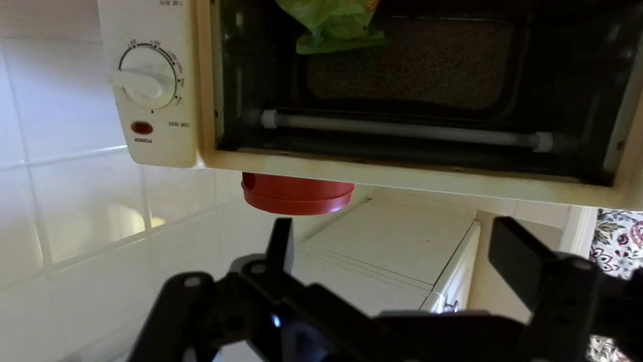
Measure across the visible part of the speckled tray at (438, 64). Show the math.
Real span ≈ 20.3 cm
Opposite edges: (328, 53), (505, 66)
Apparent span = √((505 - 328)² + (66 - 53)²) = 177 px
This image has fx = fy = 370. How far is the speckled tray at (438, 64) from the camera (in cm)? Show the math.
Distance from the camera = focal length · real span / apparent span = 370 · 20.3 / 177 = 42.4 cm
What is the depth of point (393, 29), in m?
0.427
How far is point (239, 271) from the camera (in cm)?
11.4
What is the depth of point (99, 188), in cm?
40.2
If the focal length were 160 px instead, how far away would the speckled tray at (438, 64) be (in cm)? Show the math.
Distance from the camera = focal length · real span / apparent span = 160 · 20.3 / 177 = 18.4 cm
